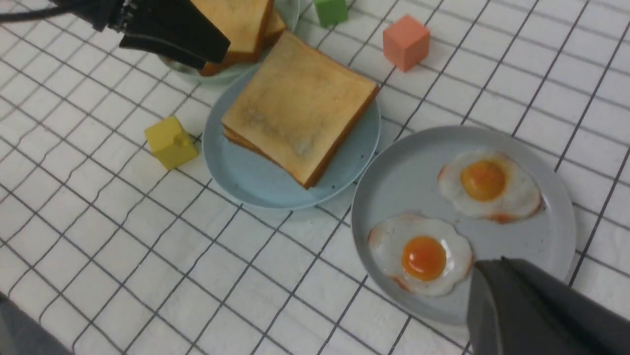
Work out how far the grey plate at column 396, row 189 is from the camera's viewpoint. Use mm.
427
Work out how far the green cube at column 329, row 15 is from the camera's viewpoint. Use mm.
533
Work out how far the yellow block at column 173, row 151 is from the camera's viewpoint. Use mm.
465
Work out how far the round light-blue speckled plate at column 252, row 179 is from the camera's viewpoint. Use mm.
460
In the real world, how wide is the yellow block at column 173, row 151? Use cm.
4.1
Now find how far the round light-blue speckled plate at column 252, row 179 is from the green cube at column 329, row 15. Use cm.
22.3
